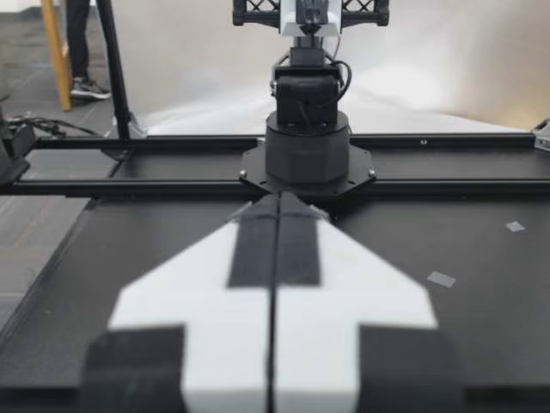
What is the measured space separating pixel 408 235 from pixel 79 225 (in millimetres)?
449

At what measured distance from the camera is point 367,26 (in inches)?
39.79

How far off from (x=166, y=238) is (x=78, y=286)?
13.2 cm

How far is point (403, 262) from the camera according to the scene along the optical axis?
0.659m

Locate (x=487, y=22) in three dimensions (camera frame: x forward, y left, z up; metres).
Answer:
(0.982, -0.387, 0.345)

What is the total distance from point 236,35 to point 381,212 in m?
0.452

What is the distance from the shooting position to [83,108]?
3181 millimetres

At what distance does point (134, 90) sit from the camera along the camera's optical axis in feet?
3.385

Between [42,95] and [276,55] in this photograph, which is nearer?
[276,55]

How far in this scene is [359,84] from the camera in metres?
1.072

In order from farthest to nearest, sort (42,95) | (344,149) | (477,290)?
(42,95) → (344,149) → (477,290)

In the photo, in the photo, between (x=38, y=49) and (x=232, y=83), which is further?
(x=38, y=49)

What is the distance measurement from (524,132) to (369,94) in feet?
0.964

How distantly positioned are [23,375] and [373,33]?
0.816 metres

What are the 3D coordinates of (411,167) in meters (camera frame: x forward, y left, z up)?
(0.886, -0.225, 0.076)

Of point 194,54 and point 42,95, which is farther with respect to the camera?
point 42,95

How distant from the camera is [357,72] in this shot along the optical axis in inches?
41.71

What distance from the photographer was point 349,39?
1.026 meters

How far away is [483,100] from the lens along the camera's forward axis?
1.054 m

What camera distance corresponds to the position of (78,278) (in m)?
0.653

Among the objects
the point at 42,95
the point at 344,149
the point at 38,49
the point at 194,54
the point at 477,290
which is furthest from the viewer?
the point at 38,49

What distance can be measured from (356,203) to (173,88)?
1.492 feet

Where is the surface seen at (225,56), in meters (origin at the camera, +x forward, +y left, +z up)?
(1.018, 0.087, 0.294)
